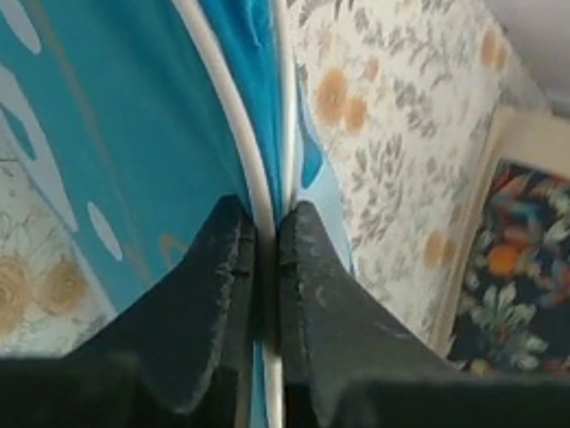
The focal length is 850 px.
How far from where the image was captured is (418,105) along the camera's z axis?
0.710 meters

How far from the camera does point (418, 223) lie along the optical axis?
767 millimetres

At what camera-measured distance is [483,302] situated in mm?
813

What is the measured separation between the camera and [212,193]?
154 mm

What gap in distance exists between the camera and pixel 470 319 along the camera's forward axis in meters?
0.822

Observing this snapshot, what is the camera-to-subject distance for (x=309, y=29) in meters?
0.547

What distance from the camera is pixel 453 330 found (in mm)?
835

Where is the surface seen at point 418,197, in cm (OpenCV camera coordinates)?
(11.6, -1.6, 75.0)

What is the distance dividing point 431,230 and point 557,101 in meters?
0.348

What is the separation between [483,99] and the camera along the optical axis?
2.735 ft

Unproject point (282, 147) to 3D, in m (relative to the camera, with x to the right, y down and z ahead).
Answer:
(0.000, -0.010, 0.130)

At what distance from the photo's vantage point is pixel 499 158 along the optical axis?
85.4 centimetres

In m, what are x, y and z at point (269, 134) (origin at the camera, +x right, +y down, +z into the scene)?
(-0.002, -0.012, 0.129)

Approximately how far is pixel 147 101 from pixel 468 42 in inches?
25.89
